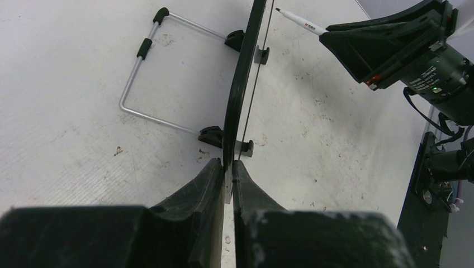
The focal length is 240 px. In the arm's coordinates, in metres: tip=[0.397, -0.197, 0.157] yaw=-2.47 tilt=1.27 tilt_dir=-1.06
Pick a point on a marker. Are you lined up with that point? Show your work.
Marker: pixel (307, 24)
Going straight down, the gripper lands at: (171, 190)
Gap right in the image ≈ 0.138 m
Gap up in the image ≈ 0.220 m
Image right, in the arm's axes = (cos(yaw), sin(yaw)) = (cos(-2.47), sin(-2.47)) = (-0.783, -0.622)
Image up, in the arm's axes = (-sin(yaw), cos(yaw)) = (0.622, -0.783)
Move = gap right × image right + gap up × image up = 0.138 × (-0.783, -0.622) + 0.220 × (0.622, -0.783) = (0.029, -0.258) m
Target = tip + move = (0.397, -0.197) + (0.029, -0.258) = (0.426, -0.455) m
Distance to move = √(0.029² + (-0.258)²) = 0.260 m
Lined up (within 0.02 m)? 0.260 ≥ 0.02, so no
